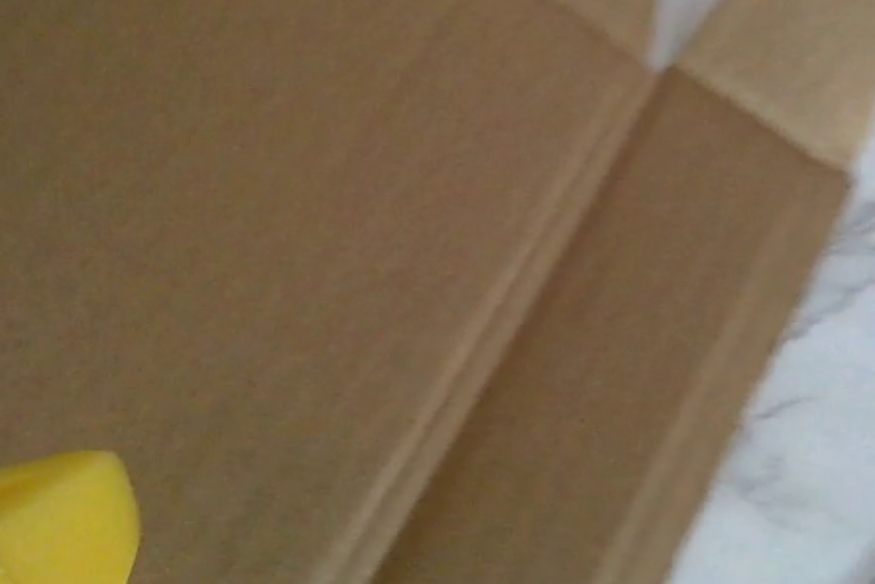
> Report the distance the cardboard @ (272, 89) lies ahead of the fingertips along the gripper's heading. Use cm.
Approximately 6.8cm
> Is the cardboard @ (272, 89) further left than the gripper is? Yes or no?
Yes
